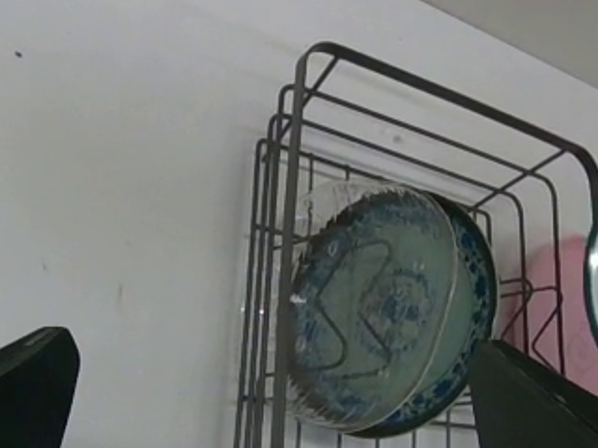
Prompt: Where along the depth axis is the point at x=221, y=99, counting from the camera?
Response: 51.1 cm

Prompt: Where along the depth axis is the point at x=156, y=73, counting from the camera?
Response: 49.1 cm

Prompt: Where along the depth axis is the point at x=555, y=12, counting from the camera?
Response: 65.4 cm

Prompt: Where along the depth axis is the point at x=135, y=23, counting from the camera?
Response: 49.3 cm

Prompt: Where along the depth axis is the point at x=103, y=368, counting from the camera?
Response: 41.3 cm

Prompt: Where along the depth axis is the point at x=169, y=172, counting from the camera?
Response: 47.3 cm

